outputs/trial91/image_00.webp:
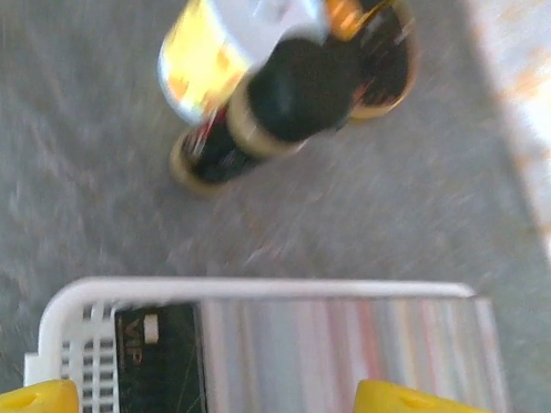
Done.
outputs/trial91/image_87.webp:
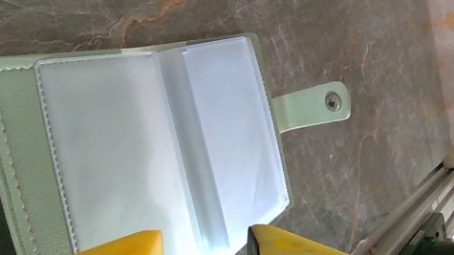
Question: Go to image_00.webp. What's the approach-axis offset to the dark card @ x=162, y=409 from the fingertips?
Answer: 6.0 centimeters.

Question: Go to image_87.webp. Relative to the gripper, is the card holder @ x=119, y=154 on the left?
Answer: Yes.

